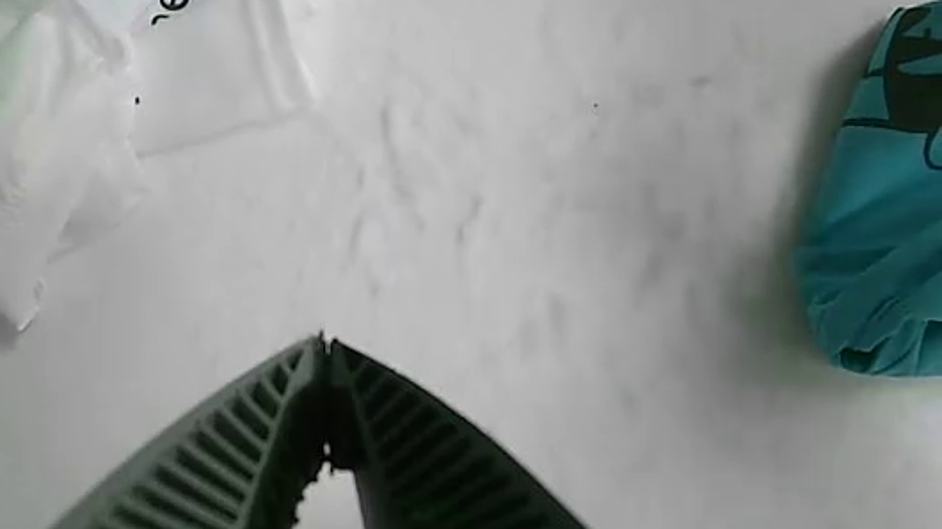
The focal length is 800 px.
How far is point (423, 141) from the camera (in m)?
0.317
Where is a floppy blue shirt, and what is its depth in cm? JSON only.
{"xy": [868, 254], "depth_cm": 27.2}
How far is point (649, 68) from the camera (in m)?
0.314
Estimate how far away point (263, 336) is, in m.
0.305
